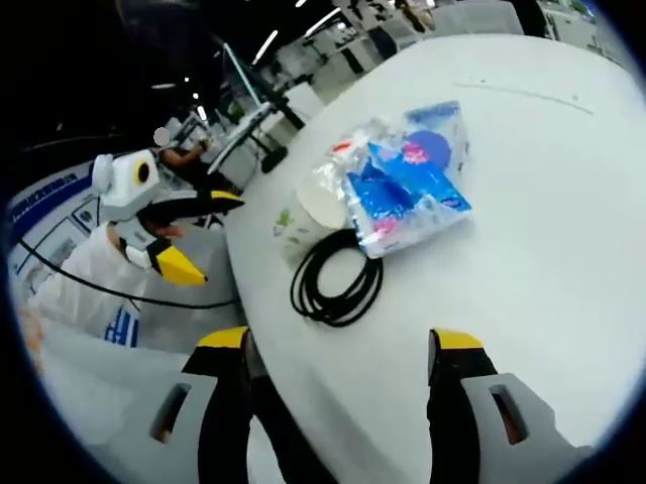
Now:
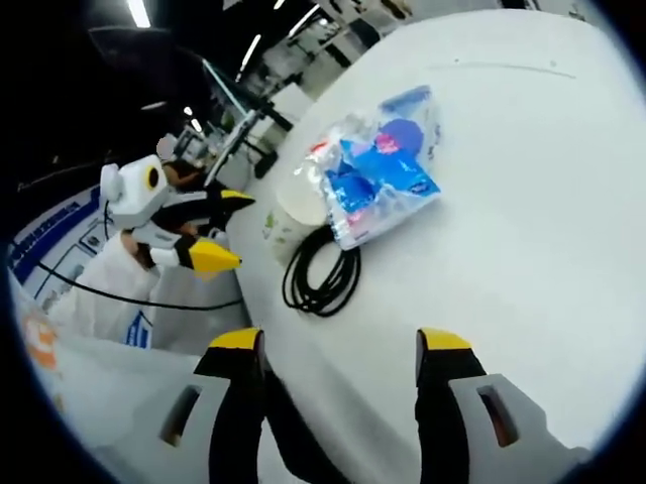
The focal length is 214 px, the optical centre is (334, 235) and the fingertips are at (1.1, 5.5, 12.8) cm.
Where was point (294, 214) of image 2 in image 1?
[313, 214]
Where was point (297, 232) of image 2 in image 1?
[313, 233]
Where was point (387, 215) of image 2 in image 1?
[421, 226]
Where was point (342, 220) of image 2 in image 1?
[368, 226]
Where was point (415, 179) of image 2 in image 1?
[446, 194]
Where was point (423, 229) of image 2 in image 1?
[451, 245]
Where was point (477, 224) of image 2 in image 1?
[505, 245]
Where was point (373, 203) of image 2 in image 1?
[410, 212]
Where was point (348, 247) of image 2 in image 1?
[375, 256]
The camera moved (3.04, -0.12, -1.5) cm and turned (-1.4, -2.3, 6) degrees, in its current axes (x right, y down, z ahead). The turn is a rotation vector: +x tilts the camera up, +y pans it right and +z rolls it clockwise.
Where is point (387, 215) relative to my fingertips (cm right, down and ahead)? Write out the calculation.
In image 1: (421, 226)
Lens distortion: too large to triangulate
Depth ≈ 16.9 cm
Right of the camera = (x - centre x) × depth / focal length = (387 - 334) × 16.9 / 214 = 4.2 cm
Down from the camera = (y - centre y) × depth / focal length = (215 - 235) × 16.9 / 214 = -1.6 cm
Offset = (right, down, depth) - fingertips = (4.2, -1.6, 16.9) - (1.1, 5.5, 12.8) = (3.1, -7.1, 4.1) cm
Is that point where the fingertips would close? no
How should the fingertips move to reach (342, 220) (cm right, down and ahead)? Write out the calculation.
In image 1: (368, 226)
Lens distortion: small
Corrected for the turn = (368, 226) rotated by (1.4, 2.3, -6) degrees = (375, 217)
Shift in x = 375 - 342 = 33 px
Pixels from centre = 375 - 334 = 41 px
Depth = (focal length × move right - pixels from centre × move ahead) / shift = (214 × 3.04 - 41 × (-1.5)) / 33 = (650.56 - (-61.5)) / 33 = 712.06 / 33 = 21.6 cm
Right of the camera = (x - centre x) × depth / focal length = (342 - 334) × 21.6 / 214 = 0.8 cm
Down from the camera = (y - centre y) × depth / focal length = (220 - 235) × 21.6 / 214 = -1.5 cm
Offset = (right, down, depth) - fingertips = (0.8, -1.5, 21.6) - (1.1, 5.5, 12.8) = (-0.3, -7.0, 8.8) cm
Is that point where the fingertips would close? no
